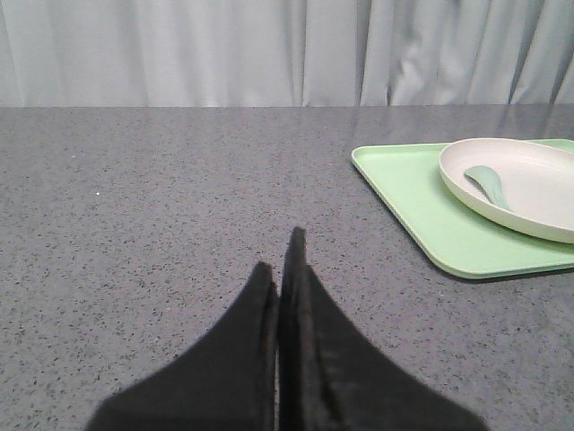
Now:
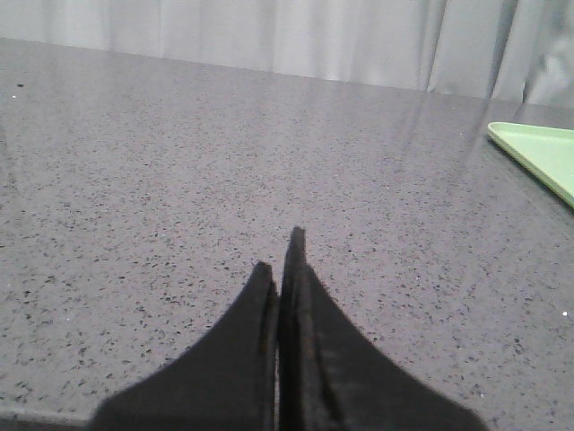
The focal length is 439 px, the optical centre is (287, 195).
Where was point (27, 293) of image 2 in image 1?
out of view
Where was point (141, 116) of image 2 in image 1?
[6, 208]
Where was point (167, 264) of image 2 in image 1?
[49, 419]
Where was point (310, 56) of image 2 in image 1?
[185, 86]
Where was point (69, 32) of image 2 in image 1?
out of view
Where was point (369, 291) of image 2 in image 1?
hidden
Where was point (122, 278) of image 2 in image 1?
out of view
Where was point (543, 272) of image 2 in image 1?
[388, 328]
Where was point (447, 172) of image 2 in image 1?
[315, 220]
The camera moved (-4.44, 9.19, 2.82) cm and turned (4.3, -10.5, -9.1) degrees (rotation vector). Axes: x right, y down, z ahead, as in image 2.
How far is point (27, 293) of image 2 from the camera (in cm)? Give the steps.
Same point in image 1: out of view, so can't triangulate
Estimated depth ≈ 21.0 cm
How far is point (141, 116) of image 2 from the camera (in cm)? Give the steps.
Same point in image 1: (6, 208)
Lens distortion: small
Without the rotation = (6, 208) rotated by (-4.3, 10.5, 9.1) degrees = (107, 204)
Parallax in y = 204 − 116 = 88 px
Pixels from centre = 204 − 195 = 9 px
Depth = (focal length × move down − pixels from centre × move ahead) / parallax = (439 × 9.19 − 9 × 2.82) / 88 = (4034.41 − 25.38) / 88 = 4009.03 / 88 = 45.6 cm
